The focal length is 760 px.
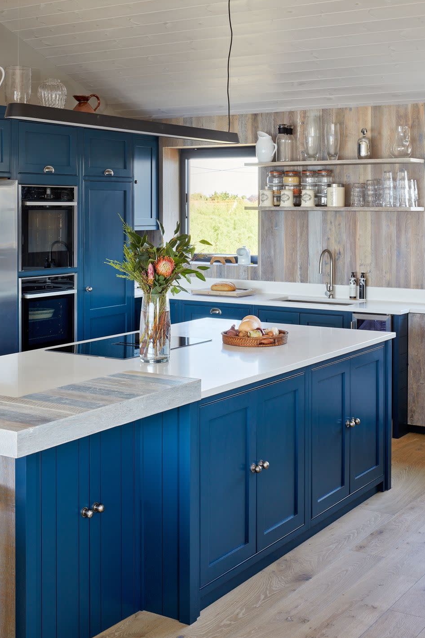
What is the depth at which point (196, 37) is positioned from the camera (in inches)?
197

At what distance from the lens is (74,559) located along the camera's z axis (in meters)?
2.52

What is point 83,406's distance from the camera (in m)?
2.35

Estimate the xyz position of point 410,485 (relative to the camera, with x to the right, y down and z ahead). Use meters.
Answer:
(1.13, 0.94, 4.34)

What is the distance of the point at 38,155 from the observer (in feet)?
17.1

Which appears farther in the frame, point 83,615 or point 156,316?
point 156,316

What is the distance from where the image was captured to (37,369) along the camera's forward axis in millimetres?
3068

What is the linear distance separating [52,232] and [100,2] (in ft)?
5.16

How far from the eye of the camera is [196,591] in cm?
279

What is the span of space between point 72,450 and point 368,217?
3.82 m

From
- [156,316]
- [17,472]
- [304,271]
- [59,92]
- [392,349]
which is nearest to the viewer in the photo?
[17,472]

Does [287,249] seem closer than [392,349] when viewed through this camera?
No

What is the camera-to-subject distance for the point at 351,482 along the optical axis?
386cm

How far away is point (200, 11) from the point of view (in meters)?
4.67

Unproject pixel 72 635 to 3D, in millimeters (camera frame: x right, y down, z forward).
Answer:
(-466, 1055, 2540)

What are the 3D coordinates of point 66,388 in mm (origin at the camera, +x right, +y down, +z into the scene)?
(-498, 239, 2605)

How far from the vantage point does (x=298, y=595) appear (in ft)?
9.81

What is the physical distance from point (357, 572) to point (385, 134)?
3459 mm

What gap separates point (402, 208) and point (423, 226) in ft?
0.89

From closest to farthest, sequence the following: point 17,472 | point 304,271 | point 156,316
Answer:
point 17,472
point 156,316
point 304,271

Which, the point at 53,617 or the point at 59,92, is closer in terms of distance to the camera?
the point at 53,617

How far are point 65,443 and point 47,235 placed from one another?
3148 millimetres

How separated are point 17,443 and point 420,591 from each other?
5.96ft
